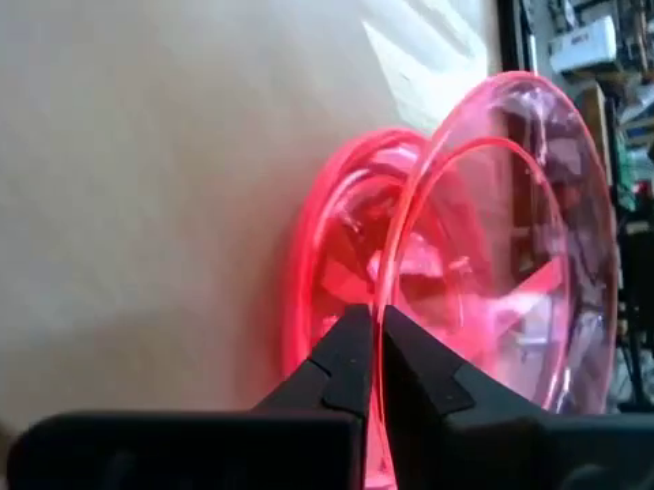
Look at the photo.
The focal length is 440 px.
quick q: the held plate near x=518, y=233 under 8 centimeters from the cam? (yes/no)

No.

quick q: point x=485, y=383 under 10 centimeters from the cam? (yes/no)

Yes.

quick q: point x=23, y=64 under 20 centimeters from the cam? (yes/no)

Yes.

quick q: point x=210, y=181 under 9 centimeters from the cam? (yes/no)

No.

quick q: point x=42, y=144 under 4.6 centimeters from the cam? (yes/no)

No.

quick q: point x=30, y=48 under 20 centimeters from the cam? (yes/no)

Yes.

